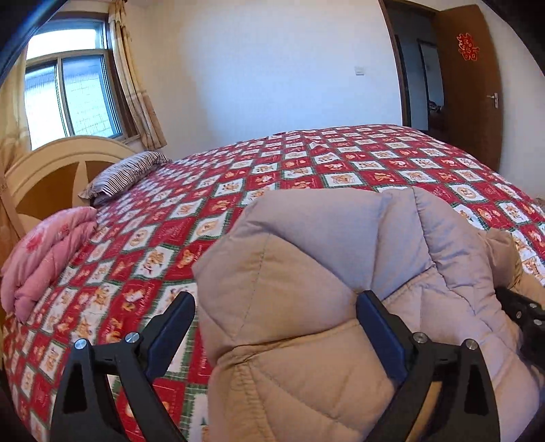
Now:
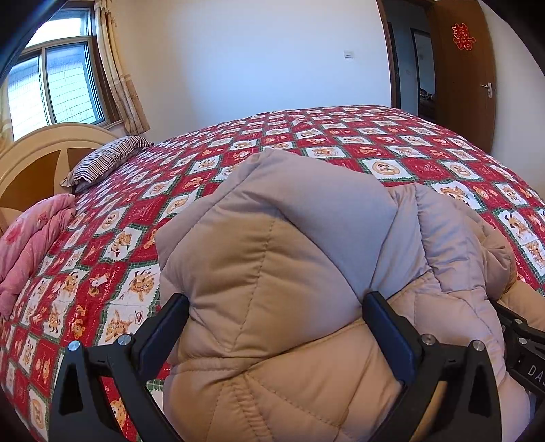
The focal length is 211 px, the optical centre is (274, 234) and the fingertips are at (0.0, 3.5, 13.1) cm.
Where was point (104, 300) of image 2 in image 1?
[141, 314]
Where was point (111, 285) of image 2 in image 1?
[147, 300]
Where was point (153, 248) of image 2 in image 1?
[187, 268]
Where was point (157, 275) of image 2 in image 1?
[194, 294]
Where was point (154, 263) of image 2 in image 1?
[190, 282]
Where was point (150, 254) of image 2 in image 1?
[185, 273]
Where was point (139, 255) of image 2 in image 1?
[173, 273]
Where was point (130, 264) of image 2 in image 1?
[165, 282]
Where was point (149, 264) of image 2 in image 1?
[185, 283]
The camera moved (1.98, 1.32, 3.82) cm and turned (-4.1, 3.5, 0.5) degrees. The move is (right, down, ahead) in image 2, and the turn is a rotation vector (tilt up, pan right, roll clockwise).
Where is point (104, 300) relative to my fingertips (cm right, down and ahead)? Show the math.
In image 1: (141, 314)
Lens distortion: too large to triangulate
Estimated depth ≈ 20.2 cm
Right of the camera ≈ -22.7 cm
Down from the camera ≈ 8.8 cm
Offset = (right, down, depth) − fingertips = (-22.7, 8.8, 20.2) − (0.0, 3.5, 13.1) = (-22.7, 5.3, 7.1) cm
Between the fingers? no
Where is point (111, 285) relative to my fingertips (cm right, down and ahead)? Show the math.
In image 1: (147, 300)
Lens distortion: too large to triangulate
Estimated depth ≈ 22.4 cm
Right of the camera ≈ -23.0 cm
Down from the camera ≈ 7.1 cm
Offset = (right, down, depth) − fingertips = (-23.0, 7.1, 22.4) − (0.0, 3.5, 13.1) = (-23.0, 3.6, 9.3) cm
Between the fingers? no
